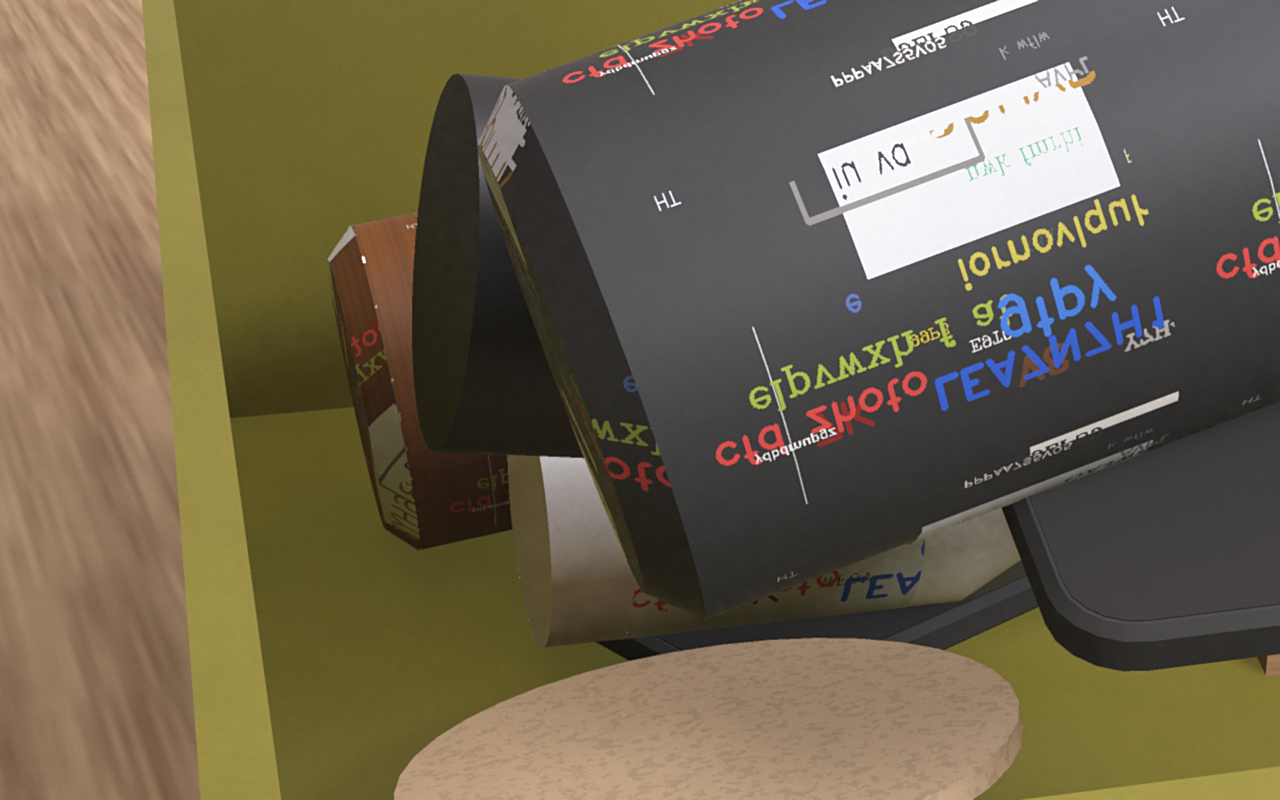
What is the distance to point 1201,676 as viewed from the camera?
43.8 centimetres

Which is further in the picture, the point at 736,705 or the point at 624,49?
the point at 736,705

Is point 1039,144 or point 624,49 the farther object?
point 624,49

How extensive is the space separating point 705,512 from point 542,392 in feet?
0.26

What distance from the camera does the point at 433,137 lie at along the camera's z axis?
381mm

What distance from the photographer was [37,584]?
48.9 centimetres

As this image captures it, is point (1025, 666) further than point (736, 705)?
Yes

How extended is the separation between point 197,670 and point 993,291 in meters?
0.11

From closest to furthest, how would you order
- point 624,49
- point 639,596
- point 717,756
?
point 624,49 < point 717,756 < point 639,596

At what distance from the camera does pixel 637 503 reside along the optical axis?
10.82 inches

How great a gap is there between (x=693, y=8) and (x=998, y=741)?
259 millimetres

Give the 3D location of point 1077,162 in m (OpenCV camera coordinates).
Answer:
(0.051, -0.028, 0.269)

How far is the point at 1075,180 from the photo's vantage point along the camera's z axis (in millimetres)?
269

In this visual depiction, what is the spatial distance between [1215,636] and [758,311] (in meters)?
0.07

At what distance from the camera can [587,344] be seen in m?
0.27

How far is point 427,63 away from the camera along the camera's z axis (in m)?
0.54

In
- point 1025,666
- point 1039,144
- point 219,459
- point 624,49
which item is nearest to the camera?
point 219,459

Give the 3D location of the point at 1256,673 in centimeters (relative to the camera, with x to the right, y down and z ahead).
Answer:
(11.8, 5.2, 43.9)

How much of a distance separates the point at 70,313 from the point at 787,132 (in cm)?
41.8

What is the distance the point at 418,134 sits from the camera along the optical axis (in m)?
0.55

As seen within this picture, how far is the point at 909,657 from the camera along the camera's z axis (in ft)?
1.27

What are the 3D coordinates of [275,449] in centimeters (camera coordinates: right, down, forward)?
(-8.6, 1.2, 54.6)
